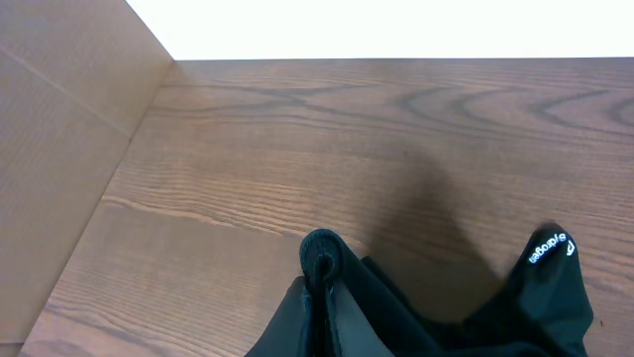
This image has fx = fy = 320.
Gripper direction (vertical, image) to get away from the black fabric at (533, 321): up.
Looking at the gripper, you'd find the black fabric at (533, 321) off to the right in this shot.
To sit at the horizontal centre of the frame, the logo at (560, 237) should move left.
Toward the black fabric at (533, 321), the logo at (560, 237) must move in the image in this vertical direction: down.
